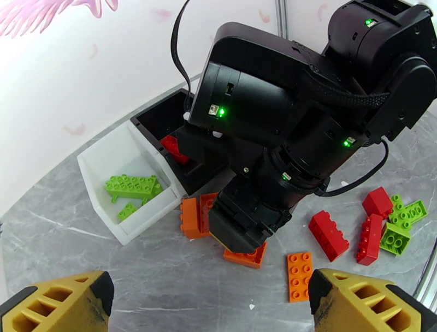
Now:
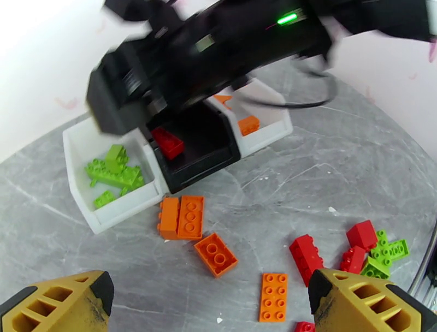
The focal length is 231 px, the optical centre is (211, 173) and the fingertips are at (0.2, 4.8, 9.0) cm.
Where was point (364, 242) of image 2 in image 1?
[380, 209]
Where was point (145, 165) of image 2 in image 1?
[160, 172]
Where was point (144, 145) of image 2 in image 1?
[156, 154]
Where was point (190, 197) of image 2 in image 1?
[208, 195]
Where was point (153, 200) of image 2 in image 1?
[173, 204]
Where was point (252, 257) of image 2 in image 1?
[275, 241]
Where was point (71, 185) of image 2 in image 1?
[93, 203]
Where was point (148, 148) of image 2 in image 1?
[160, 157]
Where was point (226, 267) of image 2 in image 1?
[251, 255]
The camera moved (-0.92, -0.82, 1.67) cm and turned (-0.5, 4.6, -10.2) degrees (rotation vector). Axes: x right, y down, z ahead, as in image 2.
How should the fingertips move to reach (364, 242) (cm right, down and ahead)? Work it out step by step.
In image 1: (380, 209)
Lens distortion: too large to triangulate
Depth ≈ 25.2 cm
Right of the camera ≈ 21.3 cm
Down from the camera ≈ 9.6 cm
From the fingertips = (right, down, depth) − fingertips = (21.3, 9.6, 25.2) − (0.2, 4.8, 9.0) = (21.1, 4.8, 16.2) cm
Between the fingers? no
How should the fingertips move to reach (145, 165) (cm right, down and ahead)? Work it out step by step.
In image 1: (160, 172)
Lens distortion: small
With the camera's turn undone = (160, 172) rotated by (0.5, -4.6, 10.2) degrees = (141, 159)
Shift in y = 159 − 165 = -6 px, too small to triangulate
Depth ≈ 32.9 cm
Right of the camera ≈ -9.7 cm
Down from the camera ≈ -1.2 cm
From the fingertips = (right, down, depth) − fingertips = (-9.7, -1.2, 32.9) − (0.2, 4.8, 9.0) = (-9.9, -6.0, 23.9) cm
Between the fingers? no
